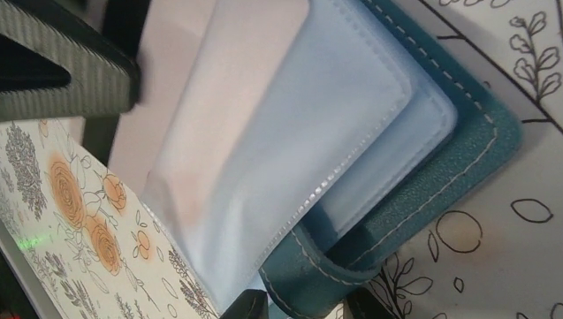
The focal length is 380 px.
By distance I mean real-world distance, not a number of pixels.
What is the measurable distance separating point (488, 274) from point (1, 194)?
0.341 metres

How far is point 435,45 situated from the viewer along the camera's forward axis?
0.221 feet

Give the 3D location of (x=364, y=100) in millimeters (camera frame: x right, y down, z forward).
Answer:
(15, -11, 68)

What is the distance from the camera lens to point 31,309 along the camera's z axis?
30.4 centimetres

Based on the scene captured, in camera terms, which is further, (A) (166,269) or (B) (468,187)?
(A) (166,269)

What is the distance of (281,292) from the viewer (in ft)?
0.291

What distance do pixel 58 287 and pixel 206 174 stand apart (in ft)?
0.734

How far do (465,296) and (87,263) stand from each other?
201 mm

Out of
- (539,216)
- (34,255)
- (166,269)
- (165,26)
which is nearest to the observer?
(539,216)

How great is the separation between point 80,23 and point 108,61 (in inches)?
0.43

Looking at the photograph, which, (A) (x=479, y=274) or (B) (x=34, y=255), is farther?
(B) (x=34, y=255)

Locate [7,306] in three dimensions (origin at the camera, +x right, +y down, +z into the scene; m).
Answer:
(-0.223, 0.120, 0.316)

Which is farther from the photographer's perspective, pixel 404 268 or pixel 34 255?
pixel 34 255

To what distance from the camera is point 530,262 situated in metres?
0.065

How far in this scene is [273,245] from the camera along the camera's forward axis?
0.088m

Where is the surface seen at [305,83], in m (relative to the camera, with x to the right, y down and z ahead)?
(0.005, -0.015, 0.075)

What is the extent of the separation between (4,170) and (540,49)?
32.3cm

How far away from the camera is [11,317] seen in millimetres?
312

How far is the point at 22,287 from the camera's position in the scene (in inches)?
12.25

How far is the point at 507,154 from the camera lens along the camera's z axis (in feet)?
0.203

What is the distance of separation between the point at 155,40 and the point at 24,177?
0.670ft

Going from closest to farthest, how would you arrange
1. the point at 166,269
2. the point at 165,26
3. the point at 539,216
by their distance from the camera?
the point at 539,216 → the point at 165,26 → the point at 166,269

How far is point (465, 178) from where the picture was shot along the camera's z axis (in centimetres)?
6.7
